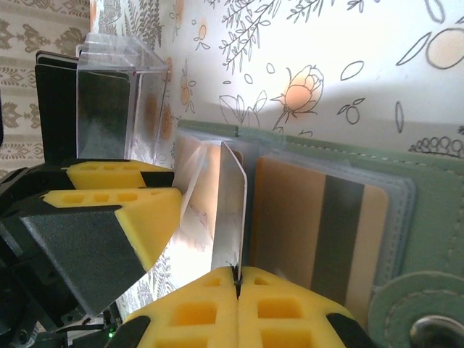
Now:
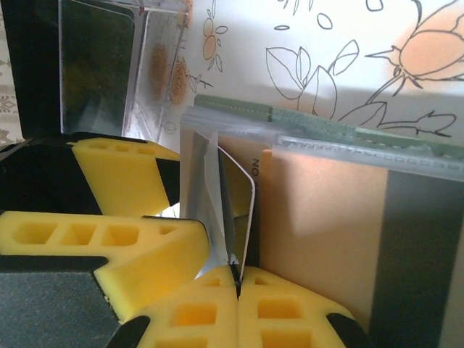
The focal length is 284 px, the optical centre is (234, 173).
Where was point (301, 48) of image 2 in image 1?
[238, 95]
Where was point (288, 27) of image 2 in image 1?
[230, 82]
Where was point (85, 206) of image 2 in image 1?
hidden
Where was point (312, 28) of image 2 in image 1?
[242, 83]
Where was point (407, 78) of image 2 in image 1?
[290, 112]
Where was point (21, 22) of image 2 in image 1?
[49, 89]
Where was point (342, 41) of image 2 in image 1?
[258, 91]
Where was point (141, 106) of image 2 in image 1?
[139, 143]
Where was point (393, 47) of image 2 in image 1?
[281, 94]
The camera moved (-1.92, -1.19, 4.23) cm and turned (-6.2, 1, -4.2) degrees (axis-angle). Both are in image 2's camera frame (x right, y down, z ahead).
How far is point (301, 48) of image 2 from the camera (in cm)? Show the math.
In image 1: (238, 95)
Lens distortion: small
With the camera's turn undone = (238, 95) rotated by (6.2, -1, 4.2) degrees = (240, 61)
Parallax in x = 240 − 301 = -61 px
Pixels from centre = 240 − 234 = 6 px
Depth = (focal length × move right − pixels from centre × move ahead) / parallax = (284 × (-1.92) − 6 × 4.23) / (-61) = (-545.28 − 25.38) / (-61) = -570.66 / (-61) = 9.4 cm
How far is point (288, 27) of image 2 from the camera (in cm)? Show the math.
In image 1: (230, 82)
Lens distortion: small
With the camera's turn undone = (230, 82) rotated by (6.2, -1, 4.2) degrees = (233, 47)
Parallax in x = 233 − 288 = -55 px
Pixels from centre = 233 − 234 = -1 px
Depth = (focal length × move right − pixels from centre × move ahead) / parallax = (284 × (-1.92) − (-1) × 4.23) / (-55) = (-545.28 − (-4.23)) / (-55) = -541.05 / (-55) = 9.8 cm
